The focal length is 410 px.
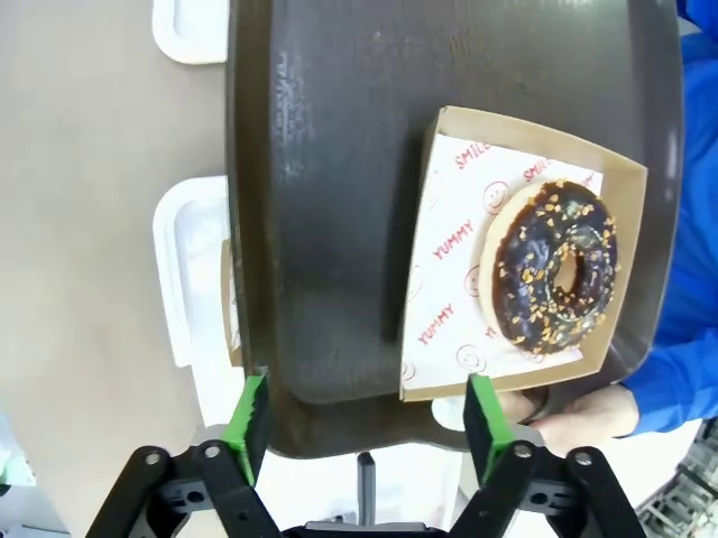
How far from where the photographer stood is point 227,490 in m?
0.08

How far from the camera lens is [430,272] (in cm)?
16.3

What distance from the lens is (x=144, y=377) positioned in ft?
1.27

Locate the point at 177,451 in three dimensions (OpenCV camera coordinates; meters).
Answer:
(-0.219, 0.209, 0.424)

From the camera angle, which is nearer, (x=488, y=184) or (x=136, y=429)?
(x=488, y=184)

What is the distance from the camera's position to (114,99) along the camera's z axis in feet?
1.00

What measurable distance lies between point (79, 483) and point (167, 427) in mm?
176

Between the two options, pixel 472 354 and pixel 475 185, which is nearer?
pixel 475 185

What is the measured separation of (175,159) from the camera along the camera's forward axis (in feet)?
1.12

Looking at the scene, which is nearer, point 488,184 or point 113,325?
point 488,184

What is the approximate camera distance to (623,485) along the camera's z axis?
3.121 ft

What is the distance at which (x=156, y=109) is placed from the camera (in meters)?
0.32

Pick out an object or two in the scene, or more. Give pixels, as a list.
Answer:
- round chocolate donut (559, 269)
- open brown cardboard boat (539, 144)
- dark brown rectangular tray (325, 169)

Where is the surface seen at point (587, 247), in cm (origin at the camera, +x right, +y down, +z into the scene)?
(10.4, -1.4, 16.5)

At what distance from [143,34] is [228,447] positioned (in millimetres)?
379

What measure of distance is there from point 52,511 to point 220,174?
531mm

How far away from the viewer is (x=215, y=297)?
386mm

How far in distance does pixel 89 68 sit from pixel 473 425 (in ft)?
1.37
